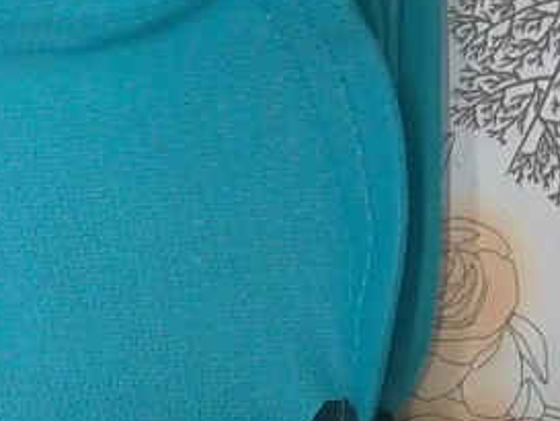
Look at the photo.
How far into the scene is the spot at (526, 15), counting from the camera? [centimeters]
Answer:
14
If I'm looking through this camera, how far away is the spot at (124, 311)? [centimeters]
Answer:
15
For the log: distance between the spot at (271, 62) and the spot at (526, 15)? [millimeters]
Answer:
46
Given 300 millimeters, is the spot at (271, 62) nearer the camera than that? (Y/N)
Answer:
Y
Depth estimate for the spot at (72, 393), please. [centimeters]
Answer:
16
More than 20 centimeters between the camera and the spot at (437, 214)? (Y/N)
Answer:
N
